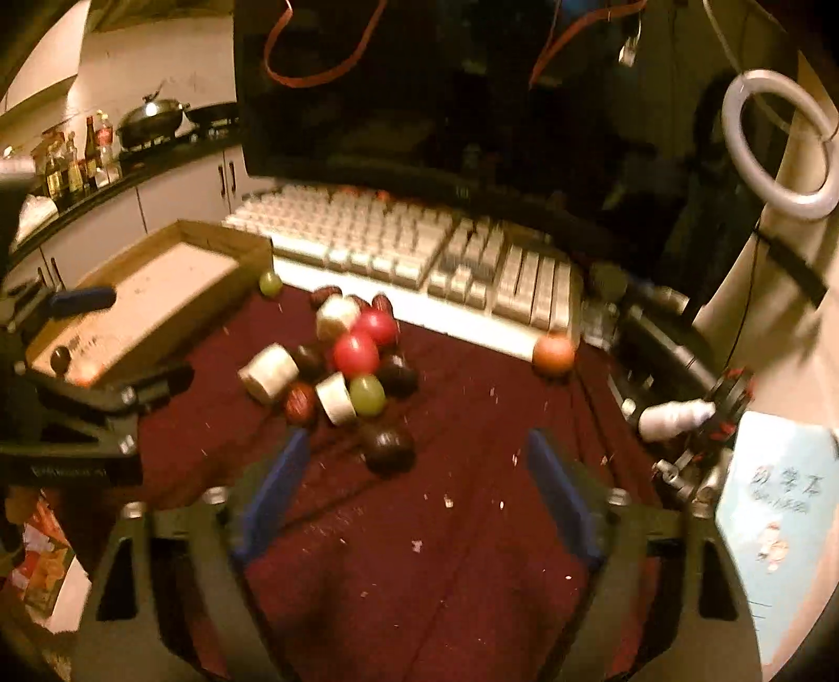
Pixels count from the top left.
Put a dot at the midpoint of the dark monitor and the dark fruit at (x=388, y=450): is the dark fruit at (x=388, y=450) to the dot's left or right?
Left.
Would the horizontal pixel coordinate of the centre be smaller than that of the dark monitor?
Yes.
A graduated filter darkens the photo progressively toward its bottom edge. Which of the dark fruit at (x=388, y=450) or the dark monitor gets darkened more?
The dark fruit.
